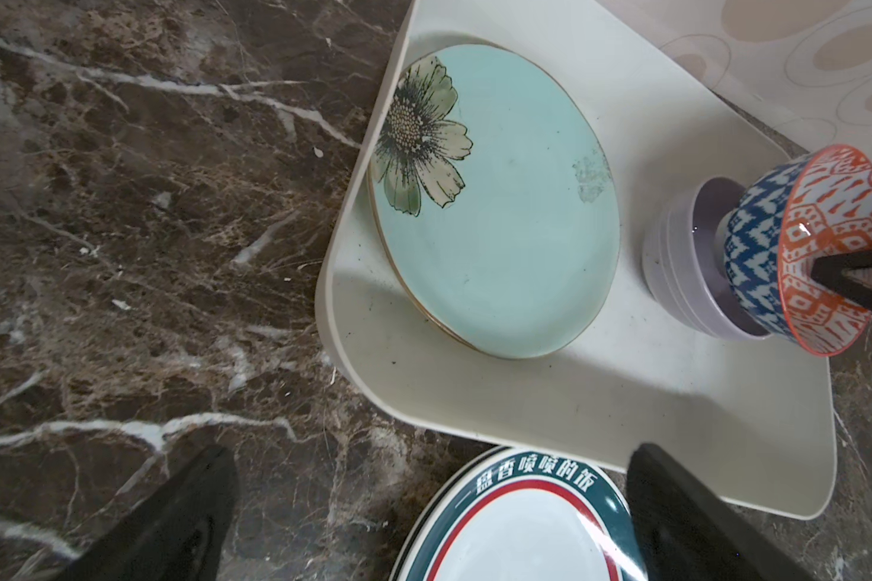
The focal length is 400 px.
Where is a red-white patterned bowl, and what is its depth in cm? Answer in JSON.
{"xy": [811, 210], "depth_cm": 27.2}
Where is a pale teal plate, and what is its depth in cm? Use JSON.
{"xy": [491, 178], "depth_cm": 27.4}
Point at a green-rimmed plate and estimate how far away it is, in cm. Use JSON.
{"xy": [523, 531], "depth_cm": 23.7}
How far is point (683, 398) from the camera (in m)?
0.33
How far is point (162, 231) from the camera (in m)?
0.20
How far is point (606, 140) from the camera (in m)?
0.35
